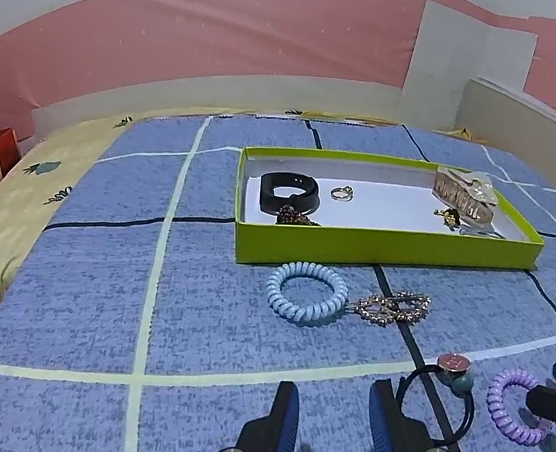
> Using depth, how far is the spot at (96,111) from the spot at (511,104)? Roughly is fine.
1732mm
> Locate a green tray and estimate the distance from the camera (millimeters). If it isn't there, say 'NOT_FOUND'.
(382,247), 243mm
> From where this photo was taken, how far away is the spot at (288,28)? Roughly is fine.
1267mm
